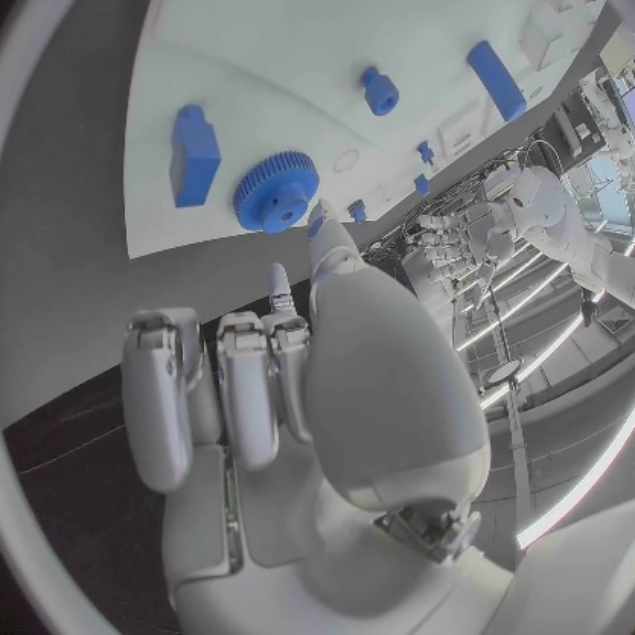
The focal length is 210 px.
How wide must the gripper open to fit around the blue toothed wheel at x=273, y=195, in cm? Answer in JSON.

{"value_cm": 5.5}

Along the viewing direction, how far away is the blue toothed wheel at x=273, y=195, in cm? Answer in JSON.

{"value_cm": 11.6}

